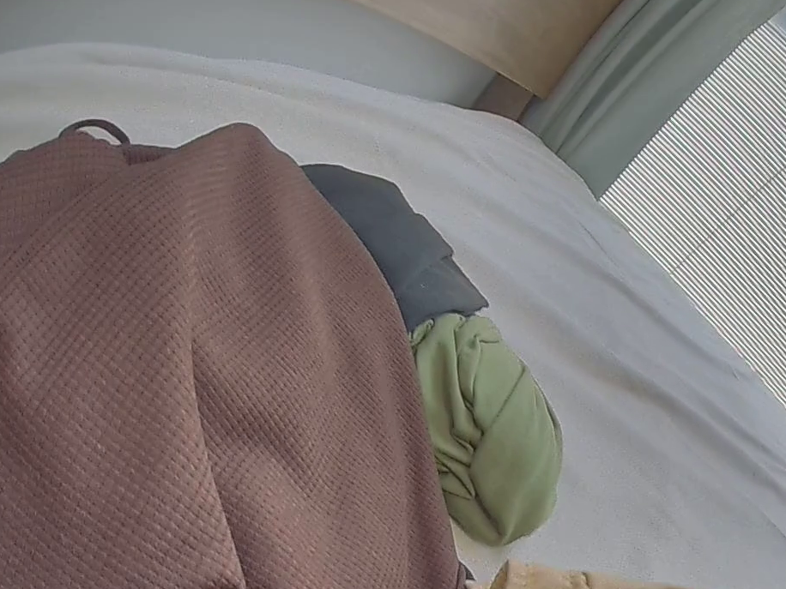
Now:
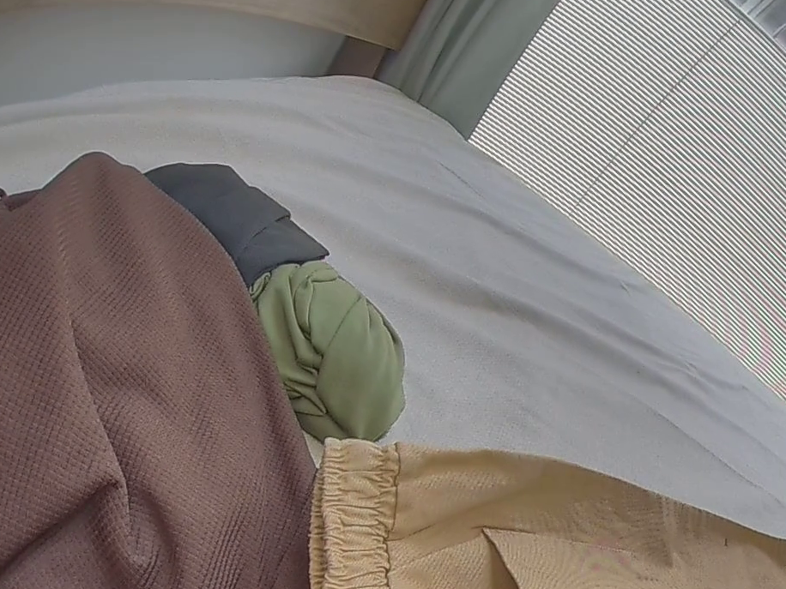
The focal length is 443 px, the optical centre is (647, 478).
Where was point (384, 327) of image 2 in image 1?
[546, 409]
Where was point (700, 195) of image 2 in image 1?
out of view
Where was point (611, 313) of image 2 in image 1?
[725, 405]
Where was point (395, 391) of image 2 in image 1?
[552, 484]
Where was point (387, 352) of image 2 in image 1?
[549, 440]
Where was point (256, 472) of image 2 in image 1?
[400, 572]
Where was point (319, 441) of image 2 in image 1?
[461, 527]
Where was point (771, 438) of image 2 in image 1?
out of view
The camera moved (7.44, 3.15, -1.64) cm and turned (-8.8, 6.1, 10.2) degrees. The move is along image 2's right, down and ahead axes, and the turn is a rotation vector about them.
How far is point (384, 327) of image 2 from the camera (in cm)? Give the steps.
Match in image 1: (546, 409)
Lens distortion: too large to triangulate
Depth by eye ≈ 24.9 cm
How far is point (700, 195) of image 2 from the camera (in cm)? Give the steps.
Match in image 1: out of view, so can't triangulate
Depth by eye ≈ 103.7 cm
